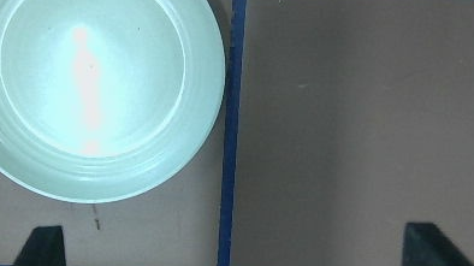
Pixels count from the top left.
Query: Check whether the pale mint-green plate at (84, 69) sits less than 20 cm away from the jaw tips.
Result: No.
